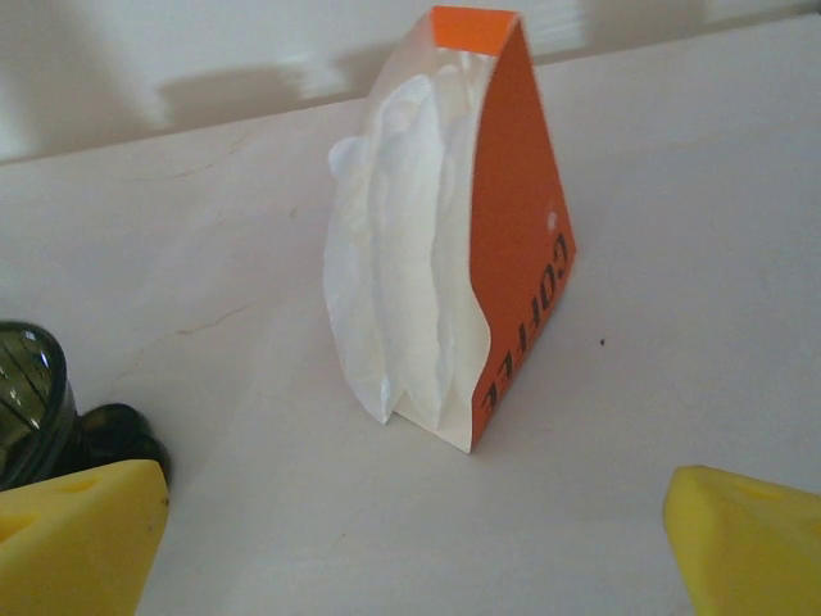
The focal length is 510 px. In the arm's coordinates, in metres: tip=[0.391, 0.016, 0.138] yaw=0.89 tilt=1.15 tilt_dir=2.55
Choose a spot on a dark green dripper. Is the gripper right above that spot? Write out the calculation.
Dark green dripper: pixel (31, 404)
Going straight down, the gripper lands at: (474, 599)
Gap right in the picture ≈ -0.178 m
Gap up in the picture ≈ 0.066 m
Picture right, in the arm's axes = (cos(yaw), sin(yaw)) = (cos(0.89), sin(0.89)) = (0.629, 0.777)
Picture up, in the arm's axes = (-sin(yaw), cos(yaw)) = (-0.777, 0.629)
Move = gap right · picture right + gap up · picture up = -0.178 · (0.629, 0.777) + 0.066 · (-0.777, 0.629) = (-0.163, -0.097) m
Goal = tip + move = (0.391, 0.016) + (-0.163, -0.097) = (0.228, -0.081) m
Distance to move = √((-0.163)² + (-0.097)²) = 0.190 m
Lined up (within 0.02 m)? 0.190 ≥ 0.02, so no
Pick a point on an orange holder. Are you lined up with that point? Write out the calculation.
Orange holder: pixel (520, 231)
Going straight down, the gripper lands at: (474, 599)
Gap right in the picture ≈ 0.033 m
Gap up in the picture ≈ 0.117 m
Picture right, in the arm's axes = (cos(yaw), sin(yaw)) = (cos(0.89), sin(0.89)) = (0.629, 0.777)
Picture up, in the arm's axes = (-sin(yaw), cos(yaw)) = (-0.777, 0.629)
Move = gap right · picture right + gap up · picture up = 0.033 · (0.629, 0.777) + 0.117 · (-0.777, 0.629) = (-0.070, 0.099) m
Goal = tip + move = (0.391, 0.016) + (-0.070, 0.099) = (0.321, 0.115) m
Distance to move = √((-0.070)² + 0.099²) = 0.121 m
Lined up (within 0.02 m)? 0.121 ≥ 0.02, so no
